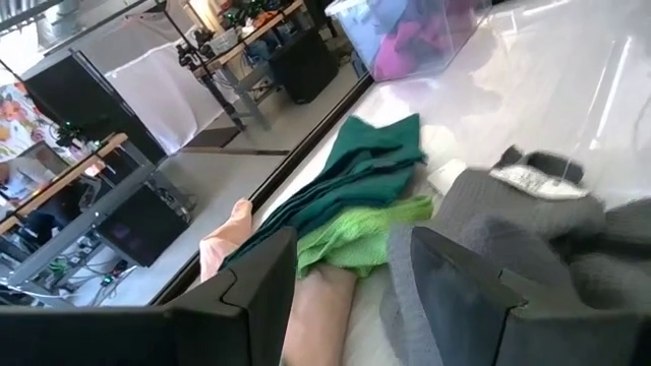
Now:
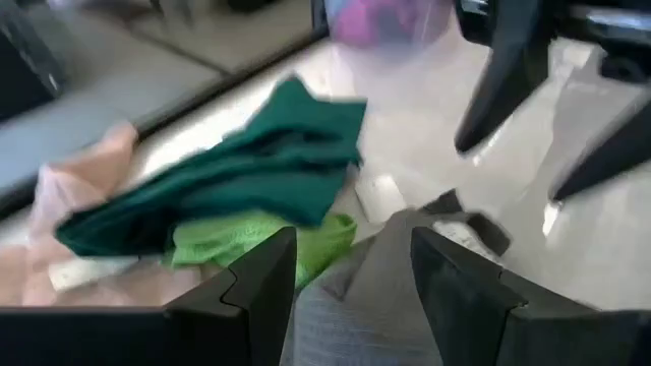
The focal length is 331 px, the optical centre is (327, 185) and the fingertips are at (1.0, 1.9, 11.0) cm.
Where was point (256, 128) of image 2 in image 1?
[332, 159]
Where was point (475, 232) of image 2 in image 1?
[536, 168]
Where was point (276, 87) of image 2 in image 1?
[340, 128]
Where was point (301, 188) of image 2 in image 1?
[376, 183]
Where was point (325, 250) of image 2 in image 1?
[404, 222]
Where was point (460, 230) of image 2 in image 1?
[518, 170]
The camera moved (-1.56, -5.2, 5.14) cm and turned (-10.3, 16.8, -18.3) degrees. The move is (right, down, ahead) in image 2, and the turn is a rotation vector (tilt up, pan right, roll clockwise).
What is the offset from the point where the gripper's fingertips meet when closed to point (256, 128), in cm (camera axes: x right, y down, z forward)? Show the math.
In image 1: (332, 159)
Lens distortion: small
With the camera's turn undone = (332, 159) rotated by (10.3, -16.8, 18.3) degrees = (251, 83)
Parallax in y = 83 - 128 = -45 px
Pixels from centre = 83 - 185 = -102 px
Depth = (focal length * move down - pixels from centre * move ahead) / parallax = (331 * (-5.2) - (-102) * 5.14) / (-45) = (-1721.2 - (-524.28)) / (-45) = -1196.92 / (-45) = 26.6 cm
Right of the camera = (x - centre x) * depth / focal length = (256 - 327) * 26.6 / 331 = -5.7 cm
Down from the camera = (y - centre y) * depth / focal length = (128 - 185) * 26.6 / 331 = -4.6 cm
Offset = (right, down, depth) - fingertips = (-5.7, -4.6, 26.6) - (1.0, 1.9, 11.0) = (-6.7, -6.5, 15.6) cm
Between the fingers? no
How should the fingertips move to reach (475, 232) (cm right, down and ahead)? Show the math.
In image 1: (536, 168)
Lens distortion: small
With the camera's turn undone = (536, 168) rotated by (10.3, -16.8, 18.3) degrees = (425, 159)
Parallax in y = 159 - 232 = -73 px
Pixels from centre = 159 - 185 = -26 px
Depth = (focal length * move down - pixels from centre * move ahead) / parallax = (331 * (-5.2) - (-26) * 5.14) / (-73) = (-1721.2 - (-133.64)) / (-73) = -1587.56 / (-73) = 21.7 cm
Right of the camera = (x - centre x) * depth / focal length = (475 - 327) * 21.7 / 331 = 9.7 cm
Down from the camera = (y - centre y) * depth / focal length = (232 - 185) * 21.7 / 331 = 3.1 cm
Offset = (right, down, depth) - fingertips = (9.7, 3.1, 21.7) - (1.0, 1.9, 11.0) = (8.7, 1.2, 10.7) cm
Between the fingers? no
